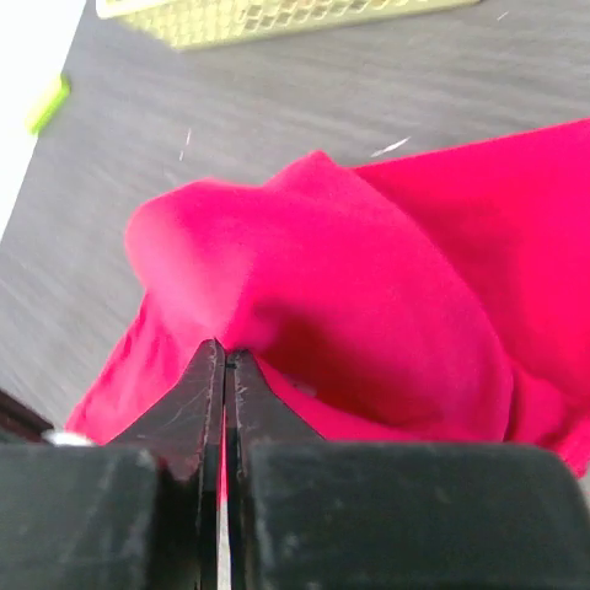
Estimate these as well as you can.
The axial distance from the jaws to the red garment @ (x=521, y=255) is 11.6 cm.
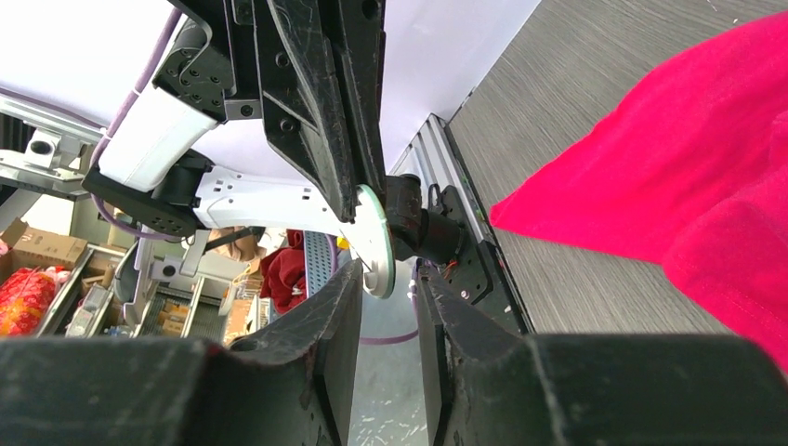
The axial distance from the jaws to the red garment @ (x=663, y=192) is 13.4 cm.
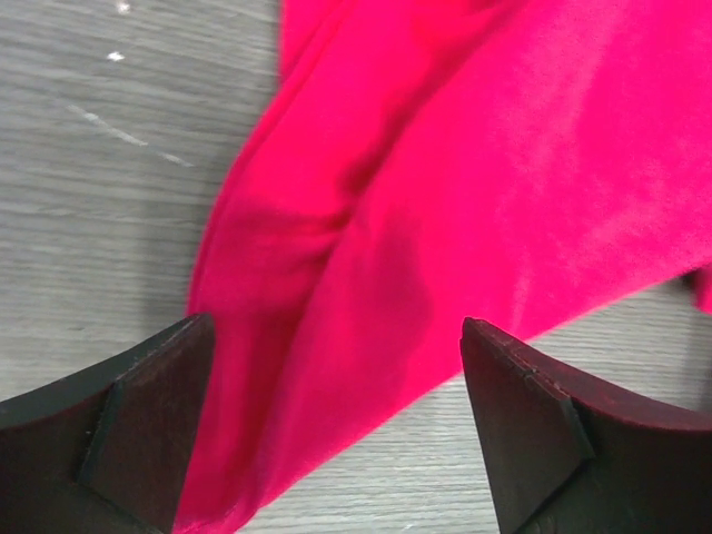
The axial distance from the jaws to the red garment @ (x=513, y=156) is 4.1 cm.
